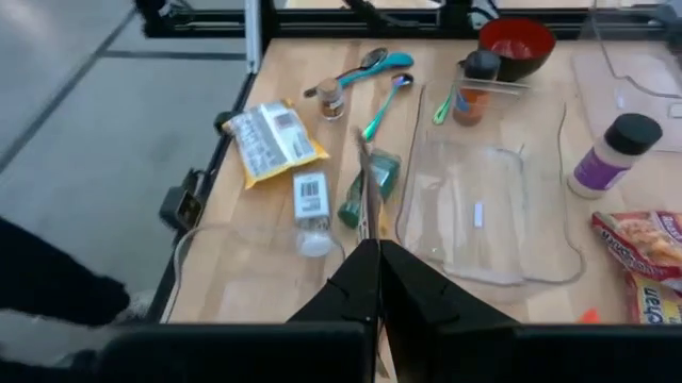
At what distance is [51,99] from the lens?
199.5cm

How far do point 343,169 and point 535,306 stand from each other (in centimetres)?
29.6

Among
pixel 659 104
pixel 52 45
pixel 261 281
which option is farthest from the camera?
pixel 52 45

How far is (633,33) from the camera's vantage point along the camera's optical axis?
601 millimetres

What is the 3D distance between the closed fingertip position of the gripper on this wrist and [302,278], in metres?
0.33

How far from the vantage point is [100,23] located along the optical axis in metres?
2.42

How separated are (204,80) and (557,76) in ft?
6.19

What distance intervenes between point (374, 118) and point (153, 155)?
1493mm

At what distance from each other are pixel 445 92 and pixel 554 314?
1.214ft

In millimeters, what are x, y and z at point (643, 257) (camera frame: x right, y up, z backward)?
(314, -67, -355)

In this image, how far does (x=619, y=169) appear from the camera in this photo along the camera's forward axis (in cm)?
39.3

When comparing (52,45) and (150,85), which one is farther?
(52,45)

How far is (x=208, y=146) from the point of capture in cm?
167.5

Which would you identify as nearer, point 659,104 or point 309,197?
point 309,197

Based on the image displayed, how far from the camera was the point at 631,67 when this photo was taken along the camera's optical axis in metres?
0.57

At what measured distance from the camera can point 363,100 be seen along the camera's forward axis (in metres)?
0.58

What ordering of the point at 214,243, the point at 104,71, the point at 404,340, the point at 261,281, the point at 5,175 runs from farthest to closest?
the point at 104,71 → the point at 5,175 → the point at 214,243 → the point at 261,281 → the point at 404,340

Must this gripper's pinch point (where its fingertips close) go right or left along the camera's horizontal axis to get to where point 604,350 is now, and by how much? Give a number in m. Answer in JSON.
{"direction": "right", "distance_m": 0.016}

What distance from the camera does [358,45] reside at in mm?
665

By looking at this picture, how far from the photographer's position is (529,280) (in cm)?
39.6

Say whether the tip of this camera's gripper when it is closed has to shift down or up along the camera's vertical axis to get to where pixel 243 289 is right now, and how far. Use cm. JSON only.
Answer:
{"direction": "down", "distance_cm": 9.9}

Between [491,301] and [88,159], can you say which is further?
[88,159]

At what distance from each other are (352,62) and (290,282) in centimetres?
42.4

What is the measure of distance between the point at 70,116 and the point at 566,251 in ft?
7.82

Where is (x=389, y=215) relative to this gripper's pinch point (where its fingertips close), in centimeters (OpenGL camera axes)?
(5.2, -1.1, -35.0)

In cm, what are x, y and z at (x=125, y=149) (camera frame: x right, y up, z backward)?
(-109.9, 22.3, -172.2)

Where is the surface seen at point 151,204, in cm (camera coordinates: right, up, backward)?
(-84.5, -5.0, -151.3)
